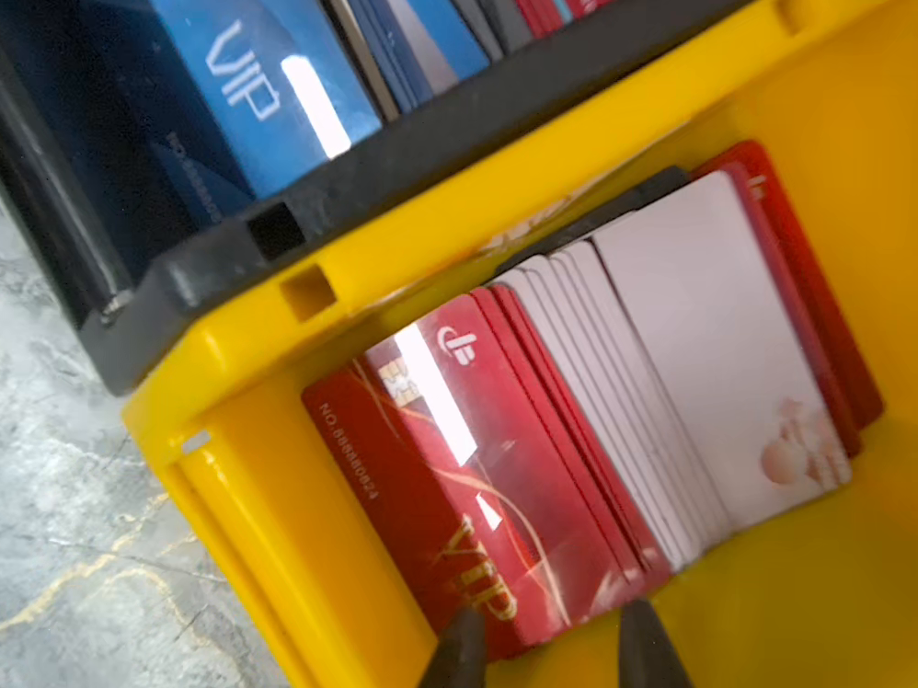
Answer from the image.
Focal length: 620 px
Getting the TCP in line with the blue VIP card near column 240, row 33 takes 7.0 cm to the left and 7.3 cm up.
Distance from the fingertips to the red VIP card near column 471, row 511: 6.9 cm.
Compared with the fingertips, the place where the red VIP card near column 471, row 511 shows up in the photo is higher.
